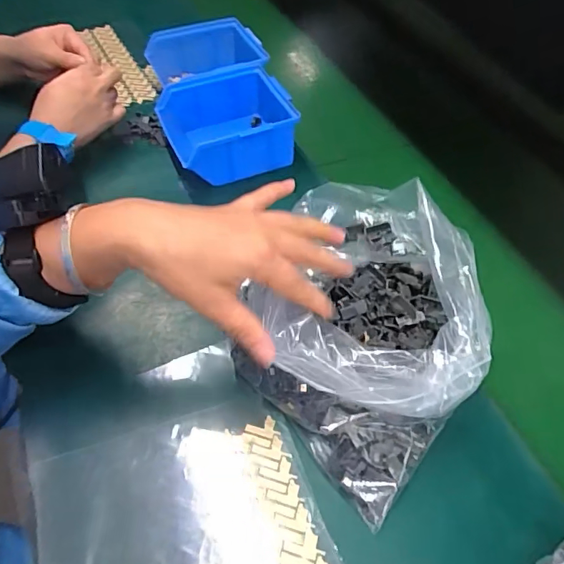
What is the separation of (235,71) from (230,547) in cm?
48.4

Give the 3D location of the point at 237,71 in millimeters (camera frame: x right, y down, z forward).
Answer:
(-52, -246, 558)

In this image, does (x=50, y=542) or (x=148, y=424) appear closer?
(x=50, y=542)

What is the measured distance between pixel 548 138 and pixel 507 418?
1.380 ft

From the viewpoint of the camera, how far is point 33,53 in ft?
1.816

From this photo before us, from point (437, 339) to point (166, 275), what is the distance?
7.27 inches

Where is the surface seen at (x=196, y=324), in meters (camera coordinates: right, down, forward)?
(-0.075, 0.038, 0.421)

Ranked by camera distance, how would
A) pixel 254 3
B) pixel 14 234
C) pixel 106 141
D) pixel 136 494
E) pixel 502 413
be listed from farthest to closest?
pixel 254 3 > pixel 106 141 > pixel 502 413 > pixel 136 494 > pixel 14 234

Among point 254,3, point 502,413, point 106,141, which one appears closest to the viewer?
point 502,413

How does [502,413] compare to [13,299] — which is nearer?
[13,299]

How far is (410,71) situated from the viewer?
0.809m

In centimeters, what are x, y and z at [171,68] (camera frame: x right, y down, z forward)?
(-14.8, -28.7, 64.0)

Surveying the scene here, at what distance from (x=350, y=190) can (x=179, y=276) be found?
0.176 meters

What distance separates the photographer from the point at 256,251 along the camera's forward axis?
0.290m

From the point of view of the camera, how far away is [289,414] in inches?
14.18

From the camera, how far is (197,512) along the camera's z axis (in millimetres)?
333

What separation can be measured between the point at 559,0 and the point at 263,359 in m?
1.064

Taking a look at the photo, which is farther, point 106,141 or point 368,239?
point 106,141

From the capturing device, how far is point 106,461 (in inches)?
13.65

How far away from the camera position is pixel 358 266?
1.324 feet

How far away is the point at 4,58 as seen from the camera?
1.862 ft

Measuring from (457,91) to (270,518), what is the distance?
70.5 cm

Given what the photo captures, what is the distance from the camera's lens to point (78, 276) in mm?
295
